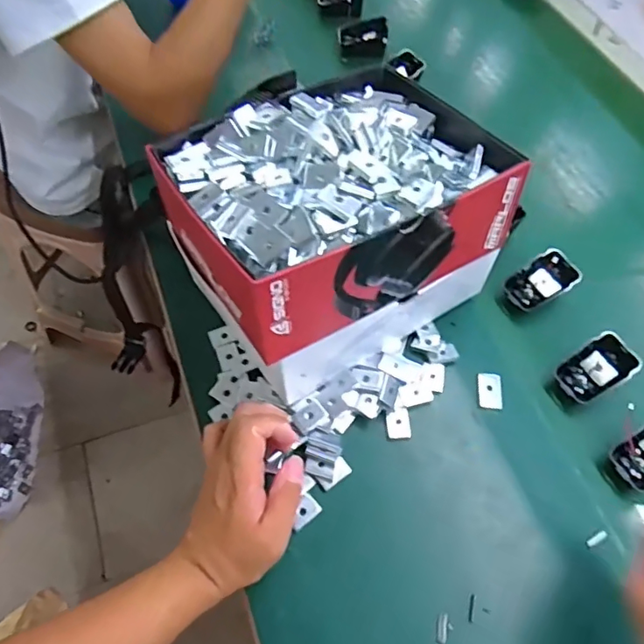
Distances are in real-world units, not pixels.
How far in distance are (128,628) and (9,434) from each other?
986mm

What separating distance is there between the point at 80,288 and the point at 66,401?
0.863 ft

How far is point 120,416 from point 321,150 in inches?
42.06

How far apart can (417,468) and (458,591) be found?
99mm

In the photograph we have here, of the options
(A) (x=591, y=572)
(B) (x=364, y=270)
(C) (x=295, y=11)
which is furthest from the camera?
(C) (x=295, y=11)

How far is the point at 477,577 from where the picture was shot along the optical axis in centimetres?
42.7

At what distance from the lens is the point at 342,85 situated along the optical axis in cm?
49.6

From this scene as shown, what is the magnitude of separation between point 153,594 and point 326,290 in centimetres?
23.6

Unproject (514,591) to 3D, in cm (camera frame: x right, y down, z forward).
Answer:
(15.1, 21.0, 42.2)

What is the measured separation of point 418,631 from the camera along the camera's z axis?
41.0 cm

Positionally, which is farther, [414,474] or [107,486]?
[107,486]

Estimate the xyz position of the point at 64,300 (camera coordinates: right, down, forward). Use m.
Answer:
(-0.593, -0.049, 1.243)

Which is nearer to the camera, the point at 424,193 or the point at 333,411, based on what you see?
the point at 424,193

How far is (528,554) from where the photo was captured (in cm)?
43.5

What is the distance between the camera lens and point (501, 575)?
0.428 m

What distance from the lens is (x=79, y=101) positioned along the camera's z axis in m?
0.712

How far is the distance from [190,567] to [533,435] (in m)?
0.311

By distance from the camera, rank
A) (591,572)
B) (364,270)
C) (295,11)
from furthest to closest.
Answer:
(295,11) > (591,572) > (364,270)

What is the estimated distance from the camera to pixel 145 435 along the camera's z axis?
1.174 meters

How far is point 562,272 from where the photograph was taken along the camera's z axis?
555 millimetres

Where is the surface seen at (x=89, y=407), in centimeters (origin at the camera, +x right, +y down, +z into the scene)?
(-54.1, 19.9, 125.9)

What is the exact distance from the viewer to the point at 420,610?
0.417 m

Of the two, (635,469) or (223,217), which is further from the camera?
(635,469)
